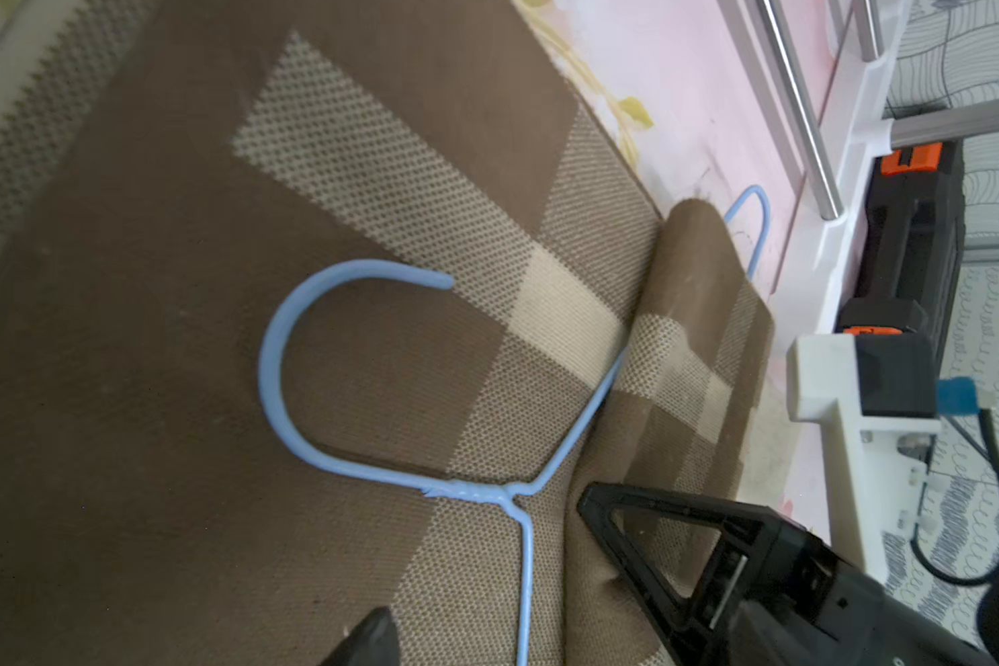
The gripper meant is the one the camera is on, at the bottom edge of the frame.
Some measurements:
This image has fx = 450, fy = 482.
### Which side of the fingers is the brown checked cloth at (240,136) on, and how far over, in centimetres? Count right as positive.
-7

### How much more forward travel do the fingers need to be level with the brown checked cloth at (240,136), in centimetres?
5

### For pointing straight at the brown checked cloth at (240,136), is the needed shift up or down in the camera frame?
up

